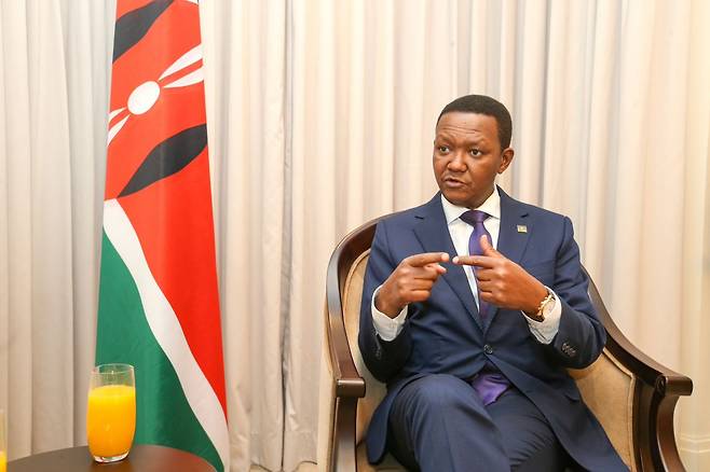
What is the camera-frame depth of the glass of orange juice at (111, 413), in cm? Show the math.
Opposite edges: (111, 363), (111, 462)
True span parallel to the image plane ≈ 20.5 cm
Span in the image = 462 − 363 = 99 px
Focal length ≈ 740 px
Depth = focal length × true span ÷ span in the image = 740 × 20.5 ÷ 99 = 153.2 cm
